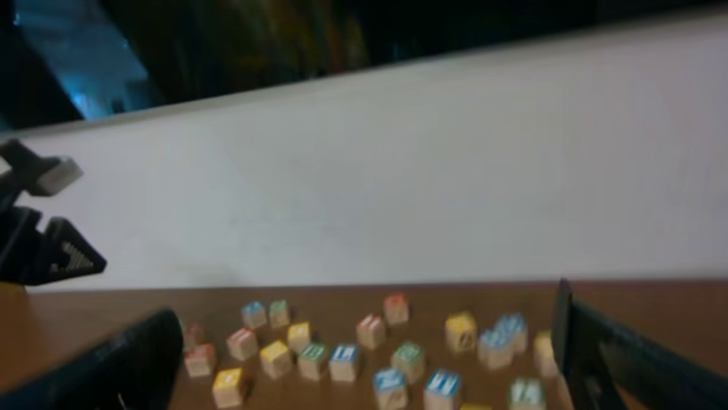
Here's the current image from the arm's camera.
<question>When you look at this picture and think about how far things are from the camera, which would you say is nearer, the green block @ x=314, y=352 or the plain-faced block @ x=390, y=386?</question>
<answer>plain-faced block</answer>
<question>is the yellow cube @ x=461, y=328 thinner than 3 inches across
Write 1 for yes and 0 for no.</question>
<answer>1</answer>
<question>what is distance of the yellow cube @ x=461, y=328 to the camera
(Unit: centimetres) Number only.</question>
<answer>48.6</answer>
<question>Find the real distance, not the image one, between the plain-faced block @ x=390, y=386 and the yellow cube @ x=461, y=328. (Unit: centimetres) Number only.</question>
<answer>13.2</answer>
